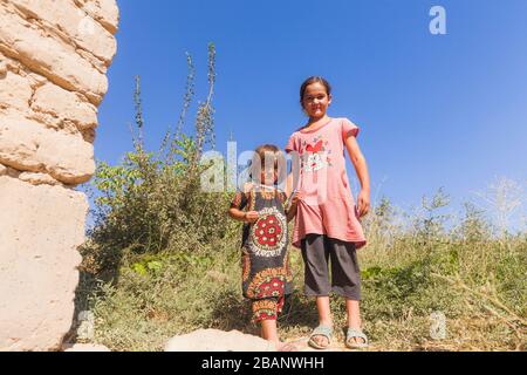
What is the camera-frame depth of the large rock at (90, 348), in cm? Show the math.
Edge pixels: (63, 349), (110, 349)
Actual span parallel to the image plane ~ 27.8 cm
Apparent span = 110 - 63 = 47 px
Focal length ~ 410 px
Depth = focal length * actual span / apparent span = 410 * 27.8 / 47 = 242.5 cm
